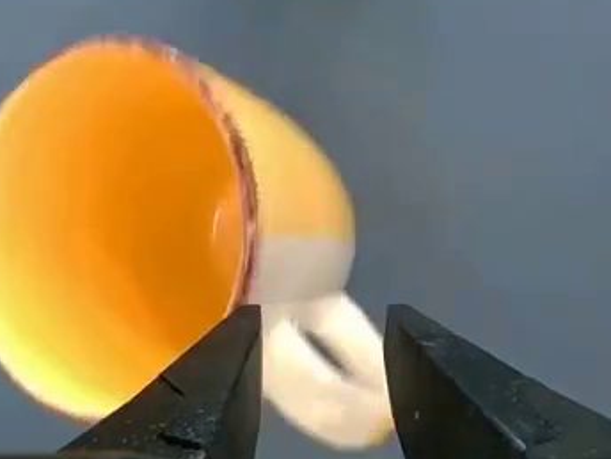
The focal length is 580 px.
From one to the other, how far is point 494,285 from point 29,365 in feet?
0.476

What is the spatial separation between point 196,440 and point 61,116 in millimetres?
118

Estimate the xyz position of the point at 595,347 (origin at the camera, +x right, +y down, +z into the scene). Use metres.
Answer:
(0.091, 0.037, 0.185)

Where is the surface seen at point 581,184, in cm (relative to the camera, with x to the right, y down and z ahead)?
(8.8, -1.4, 18.9)

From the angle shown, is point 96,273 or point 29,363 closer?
point 29,363

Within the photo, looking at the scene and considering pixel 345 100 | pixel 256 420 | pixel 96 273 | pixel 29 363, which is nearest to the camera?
pixel 256 420

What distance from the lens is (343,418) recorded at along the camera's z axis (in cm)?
14.1

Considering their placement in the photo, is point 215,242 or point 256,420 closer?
point 256,420

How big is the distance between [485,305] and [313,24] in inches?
4.92

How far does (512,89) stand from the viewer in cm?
19.9

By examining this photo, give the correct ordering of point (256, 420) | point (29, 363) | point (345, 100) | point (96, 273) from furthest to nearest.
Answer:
point (345, 100) → point (96, 273) → point (29, 363) → point (256, 420)

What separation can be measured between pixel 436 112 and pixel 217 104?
107 millimetres

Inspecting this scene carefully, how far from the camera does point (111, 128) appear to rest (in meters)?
0.160

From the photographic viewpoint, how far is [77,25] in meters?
0.283

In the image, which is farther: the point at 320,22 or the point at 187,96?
the point at 320,22

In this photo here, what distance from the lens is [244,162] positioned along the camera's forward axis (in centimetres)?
12.1

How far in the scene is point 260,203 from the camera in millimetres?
119

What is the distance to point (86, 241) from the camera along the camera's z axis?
168 millimetres

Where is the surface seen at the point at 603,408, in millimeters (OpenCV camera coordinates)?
(93, 56, 184)

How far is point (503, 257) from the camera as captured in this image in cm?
19.8

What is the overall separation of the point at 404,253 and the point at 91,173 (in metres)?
0.110

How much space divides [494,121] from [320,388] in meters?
0.115

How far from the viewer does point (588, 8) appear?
191 mm
